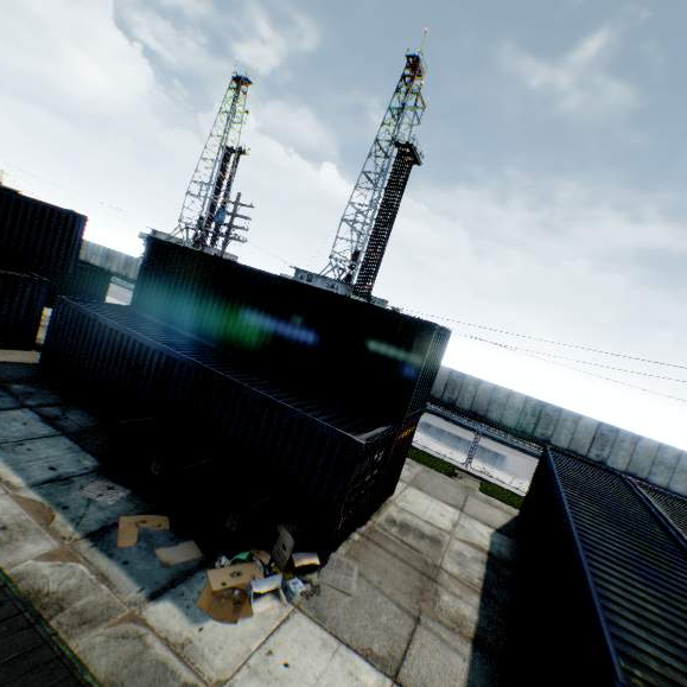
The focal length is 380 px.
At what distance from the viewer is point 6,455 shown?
893 centimetres

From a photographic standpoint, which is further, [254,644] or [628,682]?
[254,644]

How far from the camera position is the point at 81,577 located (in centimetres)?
647

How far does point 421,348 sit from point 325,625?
6.63m

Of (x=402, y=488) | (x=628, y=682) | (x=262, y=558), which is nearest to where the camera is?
(x=628, y=682)

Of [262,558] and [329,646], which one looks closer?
[329,646]

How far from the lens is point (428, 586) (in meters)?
9.02

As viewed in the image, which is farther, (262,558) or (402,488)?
(402,488)

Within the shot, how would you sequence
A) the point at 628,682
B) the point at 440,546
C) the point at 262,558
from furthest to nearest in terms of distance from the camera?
1. the point at 440,546
2. the point at 262,558
3. the point at 628,682

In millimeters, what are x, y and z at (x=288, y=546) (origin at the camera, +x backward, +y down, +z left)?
(-7960, 4240, 1130)

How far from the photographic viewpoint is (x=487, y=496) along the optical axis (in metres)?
15.8

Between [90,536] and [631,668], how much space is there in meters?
8.64

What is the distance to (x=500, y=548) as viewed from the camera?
11845mm

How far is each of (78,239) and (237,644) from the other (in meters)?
18.0

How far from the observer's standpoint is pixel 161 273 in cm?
1510

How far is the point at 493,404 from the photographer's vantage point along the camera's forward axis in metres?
30.4

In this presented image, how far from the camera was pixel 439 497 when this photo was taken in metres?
14.2

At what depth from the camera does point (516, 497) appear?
652 inches

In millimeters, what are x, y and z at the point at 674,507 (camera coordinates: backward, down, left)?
(-11736, 5078, -10280)

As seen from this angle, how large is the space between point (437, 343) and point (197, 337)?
8427 millimetres

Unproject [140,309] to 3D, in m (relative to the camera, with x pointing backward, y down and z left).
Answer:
(-15.50, -1.40, 8.24)

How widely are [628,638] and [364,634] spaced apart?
4359mm

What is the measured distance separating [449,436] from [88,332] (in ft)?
66.7
